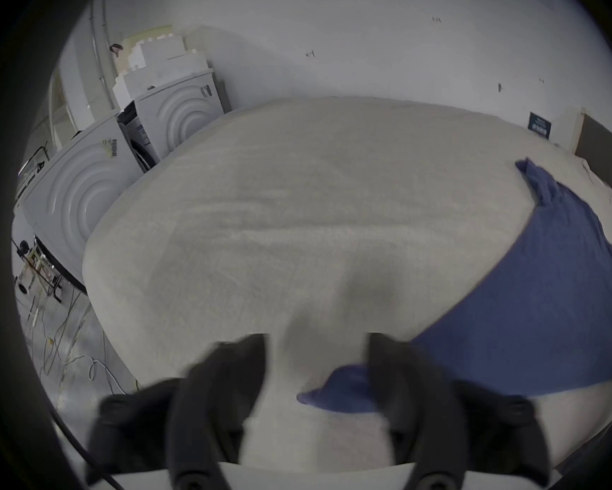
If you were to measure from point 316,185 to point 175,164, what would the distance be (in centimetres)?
52.5

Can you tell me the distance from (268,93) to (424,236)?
1.266 metres

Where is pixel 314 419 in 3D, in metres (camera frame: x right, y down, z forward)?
(0.004, 0.126, 0.109)

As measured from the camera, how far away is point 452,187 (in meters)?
0.235

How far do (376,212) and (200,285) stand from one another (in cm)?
22.1

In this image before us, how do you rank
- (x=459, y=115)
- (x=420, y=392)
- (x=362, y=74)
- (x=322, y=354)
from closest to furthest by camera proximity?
1. (x=420, y=392)
2. (x=322, y=354)
3. (x=459, y=115)
4. (x=362, y=74)

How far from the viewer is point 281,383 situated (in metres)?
0.131

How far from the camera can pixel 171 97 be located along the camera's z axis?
68.5 centimetres

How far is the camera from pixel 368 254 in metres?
0.192

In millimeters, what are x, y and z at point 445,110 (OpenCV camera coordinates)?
(549, -549, 552)

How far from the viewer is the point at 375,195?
24.8 cm

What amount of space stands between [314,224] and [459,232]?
174 mm

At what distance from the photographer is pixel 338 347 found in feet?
0.467

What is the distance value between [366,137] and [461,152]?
8.04 inches

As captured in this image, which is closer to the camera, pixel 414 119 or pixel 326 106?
pixel 414 119

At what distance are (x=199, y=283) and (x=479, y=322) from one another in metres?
0.284

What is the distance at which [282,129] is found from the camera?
0.490 metres

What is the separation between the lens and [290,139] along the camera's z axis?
423mm

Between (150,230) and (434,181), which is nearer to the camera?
(434,181)

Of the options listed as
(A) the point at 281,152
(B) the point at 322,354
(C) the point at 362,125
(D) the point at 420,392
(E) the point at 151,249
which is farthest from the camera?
(C) the point at 362,125

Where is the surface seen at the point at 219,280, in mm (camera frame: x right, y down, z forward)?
(-94, 39, 205)

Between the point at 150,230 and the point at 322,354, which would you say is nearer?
the point at 322,354

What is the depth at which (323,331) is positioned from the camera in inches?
6.02
